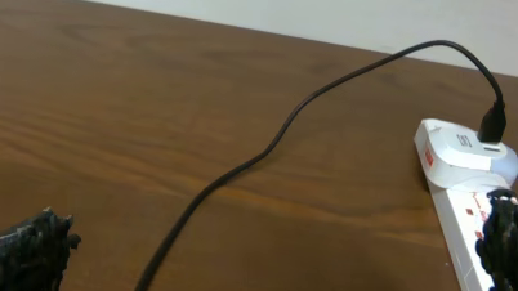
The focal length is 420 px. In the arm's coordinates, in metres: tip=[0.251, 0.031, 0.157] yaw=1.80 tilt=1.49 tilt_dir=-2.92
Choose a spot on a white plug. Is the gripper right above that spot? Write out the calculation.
White plug: pixel (469, 168)
Going straight down, the gripper lands: below the picture
Gap right in the picture ≈ 0.167 m
Gap up in the picture ≈ 0.185 m
Picture right, in the arm's axes = (cos(yaw), sin(yaw)) = (cos(1.80), sin(1.80)) = (-0.227, 0.974)
Picture up, in the arm's axes = (-sin(yaw), cos(yaw)) = (-0.974, -0.227)
Move = gap right · picture right + gap up · picture up = 0.167 · (-0.227, 0.974) + 0.185 · (-0.974, -0.227) = (-0.218, 0.121) m
Target = tip + move = (0.251, 0.031) + (-0.218, 0.121) = (0.033, 0.152) m
Distance to move = √((-0.218)² + 0.121²) = 0.249 m
Lined up (within 0.02 m)? 0.249 ≥ 0.02, so no
